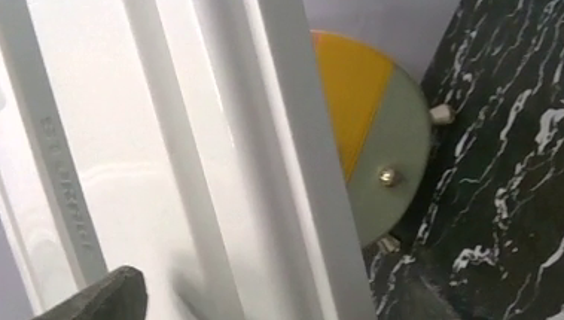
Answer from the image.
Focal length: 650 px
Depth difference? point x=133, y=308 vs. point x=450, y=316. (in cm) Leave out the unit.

3.1

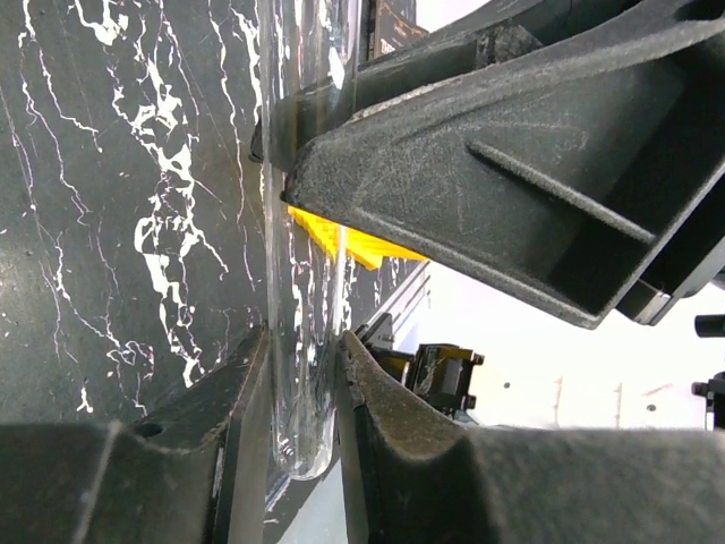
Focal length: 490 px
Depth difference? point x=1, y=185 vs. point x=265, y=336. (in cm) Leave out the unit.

6.8

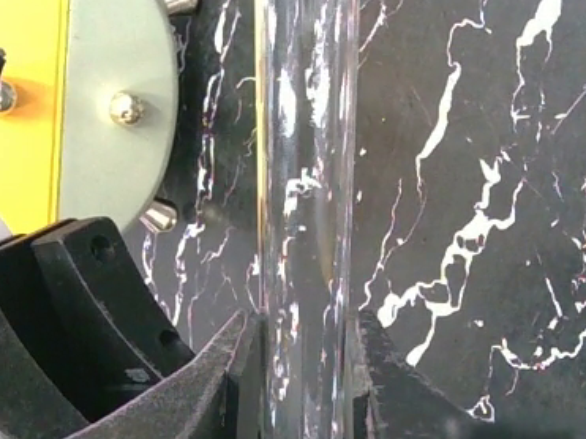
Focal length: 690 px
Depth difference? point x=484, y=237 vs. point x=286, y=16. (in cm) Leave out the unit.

17.8

